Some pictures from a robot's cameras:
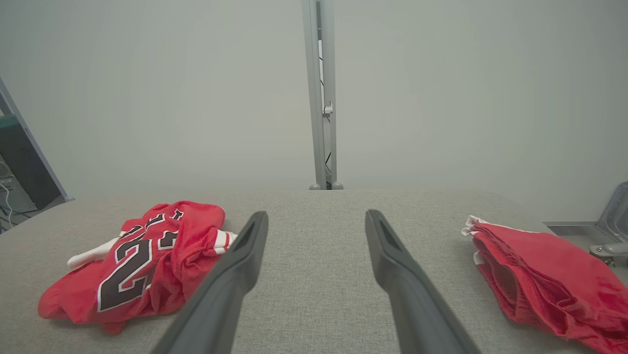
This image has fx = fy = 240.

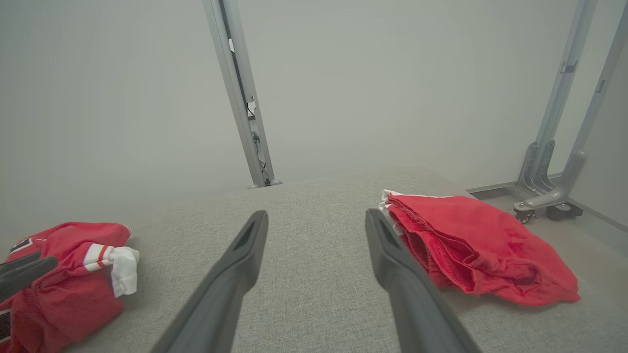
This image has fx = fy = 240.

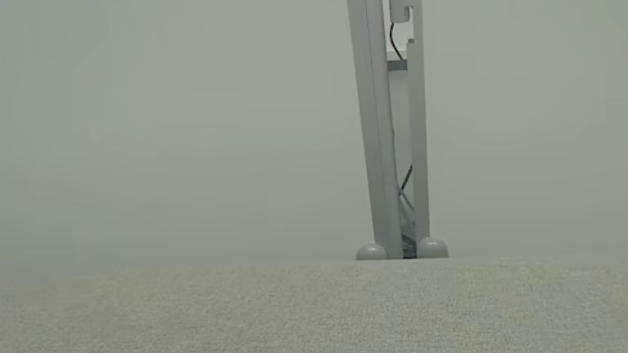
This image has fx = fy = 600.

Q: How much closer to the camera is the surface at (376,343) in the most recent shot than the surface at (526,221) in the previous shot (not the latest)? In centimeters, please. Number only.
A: 49.7
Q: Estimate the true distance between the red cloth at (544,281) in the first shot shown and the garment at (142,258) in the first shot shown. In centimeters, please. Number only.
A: 38.2
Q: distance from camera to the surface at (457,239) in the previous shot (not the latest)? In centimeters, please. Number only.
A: 21.0
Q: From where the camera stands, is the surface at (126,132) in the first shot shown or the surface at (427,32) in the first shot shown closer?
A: surface at (427,32) in the first shot shown
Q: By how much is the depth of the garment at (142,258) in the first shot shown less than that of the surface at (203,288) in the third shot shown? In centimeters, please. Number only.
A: 19.6
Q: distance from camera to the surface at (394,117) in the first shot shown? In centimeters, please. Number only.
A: 70.9
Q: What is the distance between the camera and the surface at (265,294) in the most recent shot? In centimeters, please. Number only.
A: 41.3
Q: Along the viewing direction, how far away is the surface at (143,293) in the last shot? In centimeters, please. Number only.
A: 43.7
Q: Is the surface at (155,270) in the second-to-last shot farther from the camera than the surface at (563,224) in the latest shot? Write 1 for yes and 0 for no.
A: 0
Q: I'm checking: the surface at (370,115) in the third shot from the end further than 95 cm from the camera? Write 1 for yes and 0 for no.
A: 0
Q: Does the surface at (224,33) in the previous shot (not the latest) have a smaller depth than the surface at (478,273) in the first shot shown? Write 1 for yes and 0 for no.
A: 0
